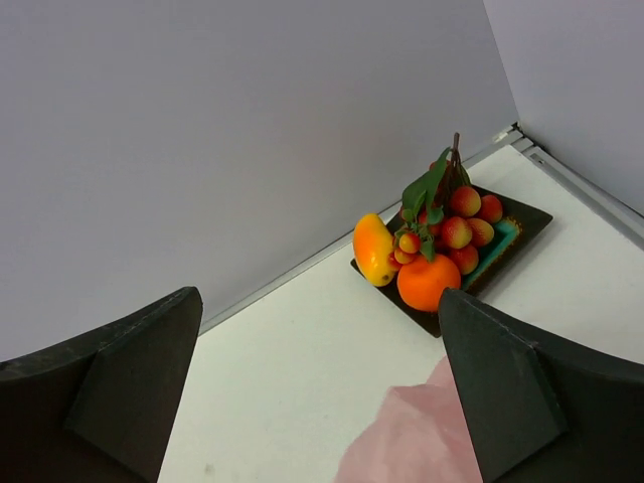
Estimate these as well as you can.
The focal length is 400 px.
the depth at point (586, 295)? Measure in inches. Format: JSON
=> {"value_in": 17}
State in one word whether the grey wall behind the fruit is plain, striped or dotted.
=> Plain
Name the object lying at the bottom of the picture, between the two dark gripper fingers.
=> It is a piece of thin, pale pink material that looks like cloth or paper.
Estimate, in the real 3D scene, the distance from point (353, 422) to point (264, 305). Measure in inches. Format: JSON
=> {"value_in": 12}
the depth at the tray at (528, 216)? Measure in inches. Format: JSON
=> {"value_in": 19}
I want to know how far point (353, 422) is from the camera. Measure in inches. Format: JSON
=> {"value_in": 19}
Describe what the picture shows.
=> A gripper with two dark fingers faces a white surface with grey walls, where a dark tray of colorful fruit sits near the corner and a pale pink material lies in front.
